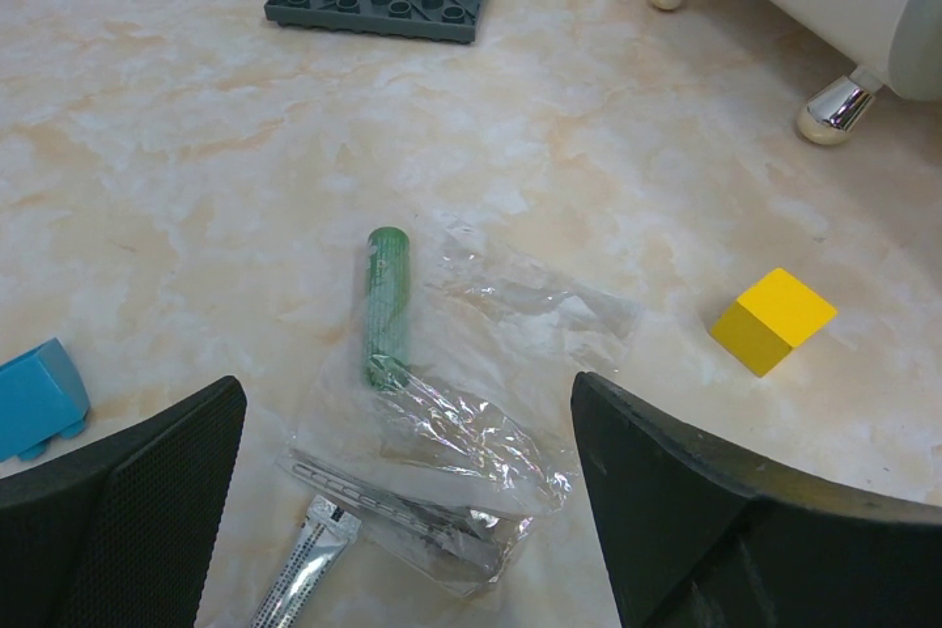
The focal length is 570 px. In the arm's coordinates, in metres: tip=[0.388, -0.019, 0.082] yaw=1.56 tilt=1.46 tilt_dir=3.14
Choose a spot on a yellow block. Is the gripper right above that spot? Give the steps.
Yellow block: pixel (777, 314)
Spot straight below the gripper: (420, 466)
Gap right in the image ≈ 0.129 m
Gap up in the image ≈ 0.042 m
Image right, in the arm's axes = (cos(yaw), sin(yaw)) = (cos(1.56), sin(1.56)) = (0.011, 1.000)
Image up, in the arm's axes = (-sin(yaw), cos(yaw)) = (-1.000, 0.011)
Move = gap right × image right + gap up × image up = 0.129 × (0.011, 1.000) + 0.042 × (-1.000, 0.011) = (-0.041, 0.129) m
Goal = tip + move = (0.388, -0.019) + (-0.041, 0.129) = (0.347, 0.110) m
Length of the move = √((-0.041)² + 0.129²) = 0.135 m
Lined up (within 0.02 m)? 0.135 ≥ 0.02, so no
